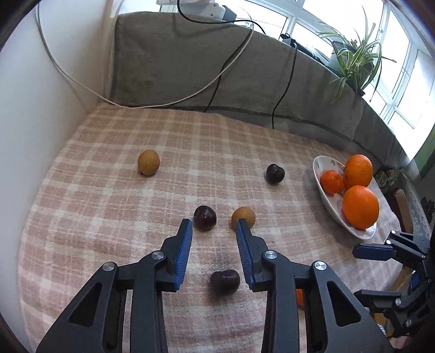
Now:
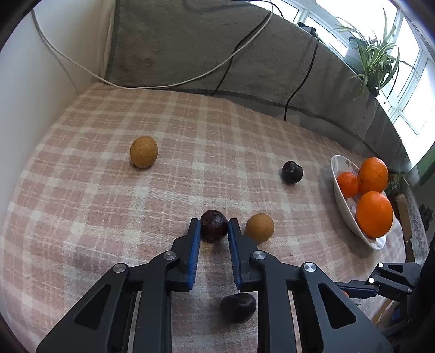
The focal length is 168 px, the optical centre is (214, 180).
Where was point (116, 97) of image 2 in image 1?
[122, 116]
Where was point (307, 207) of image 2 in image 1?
[290, 203]
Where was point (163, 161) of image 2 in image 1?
[164, 169]
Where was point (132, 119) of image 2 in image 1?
[137, 135]
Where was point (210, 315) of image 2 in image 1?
[202, 289]
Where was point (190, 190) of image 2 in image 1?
[187, 191]
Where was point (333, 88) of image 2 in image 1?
[317, 94]
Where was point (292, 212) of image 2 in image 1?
[274, 207]
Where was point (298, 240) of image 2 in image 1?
[280, 230]
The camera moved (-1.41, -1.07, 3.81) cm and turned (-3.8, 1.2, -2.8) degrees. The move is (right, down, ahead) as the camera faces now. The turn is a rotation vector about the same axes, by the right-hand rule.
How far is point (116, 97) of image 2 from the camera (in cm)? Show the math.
In image 1: (122, 116)
Lens distortion: too large to triangulate
Depth by eye ≈ 20.1 cm
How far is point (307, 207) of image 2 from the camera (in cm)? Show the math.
In image 1: (290, 203)
Lens distortion: too large to triangulate
Depth by eye ≈ 18.2 cm
